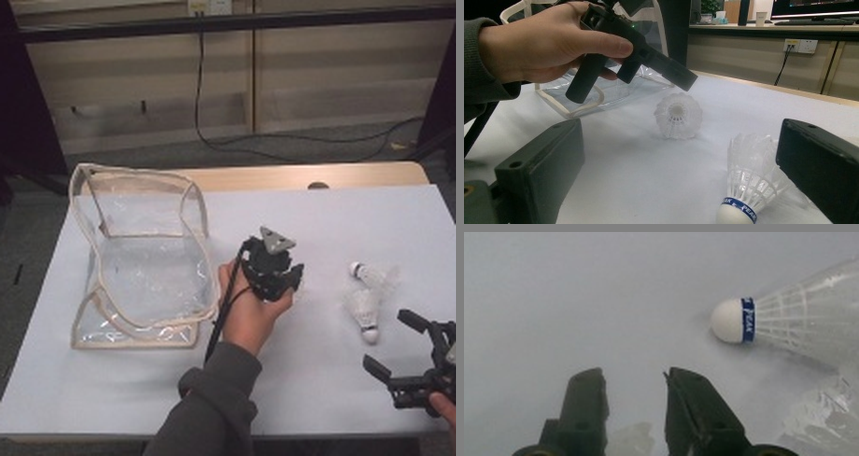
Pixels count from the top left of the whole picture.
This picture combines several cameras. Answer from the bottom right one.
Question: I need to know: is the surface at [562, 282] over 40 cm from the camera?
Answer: no

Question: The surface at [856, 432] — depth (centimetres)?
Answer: approx. 17.1 cm

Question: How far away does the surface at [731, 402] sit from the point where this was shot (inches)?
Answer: approx. 8.3 in

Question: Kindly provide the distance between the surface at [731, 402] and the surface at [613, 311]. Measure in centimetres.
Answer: approx. 9.1 cm

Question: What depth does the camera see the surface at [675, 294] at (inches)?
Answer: approx. 10.3 in

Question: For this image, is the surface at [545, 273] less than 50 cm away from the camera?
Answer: yes

